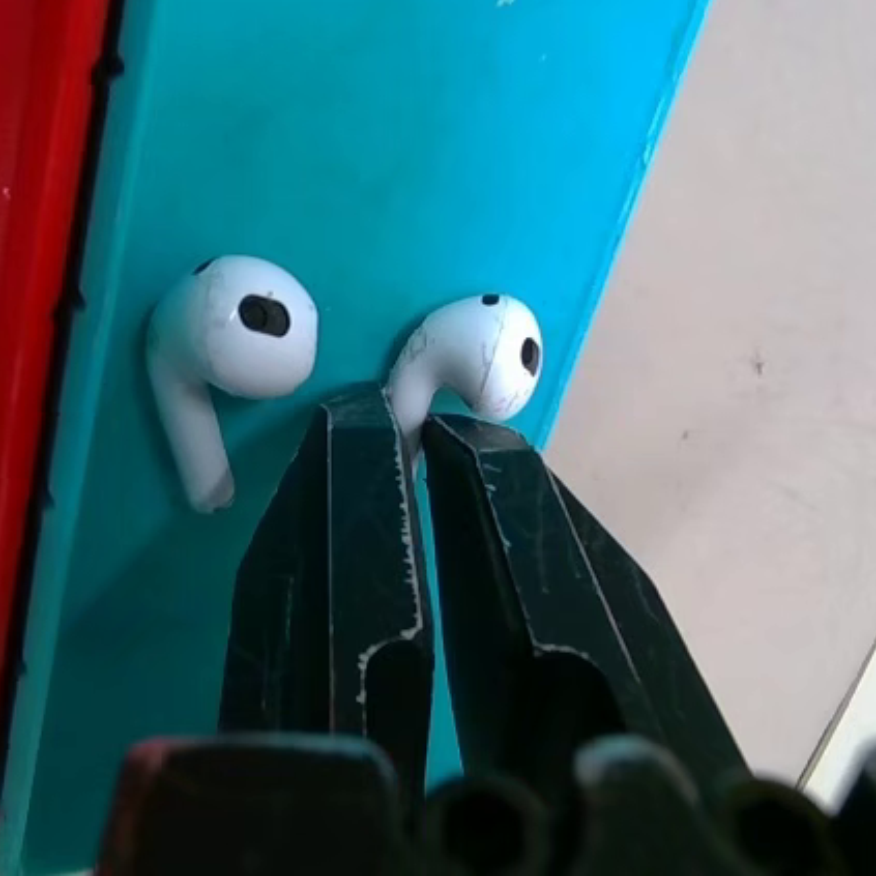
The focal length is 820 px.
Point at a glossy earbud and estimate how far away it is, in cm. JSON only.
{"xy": [473, 357], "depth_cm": 9.4}
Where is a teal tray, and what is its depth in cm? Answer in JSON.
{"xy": [380, 131], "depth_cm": 9.0}
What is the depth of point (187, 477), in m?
0.09
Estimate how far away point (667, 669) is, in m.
0.06
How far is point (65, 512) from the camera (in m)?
0.09
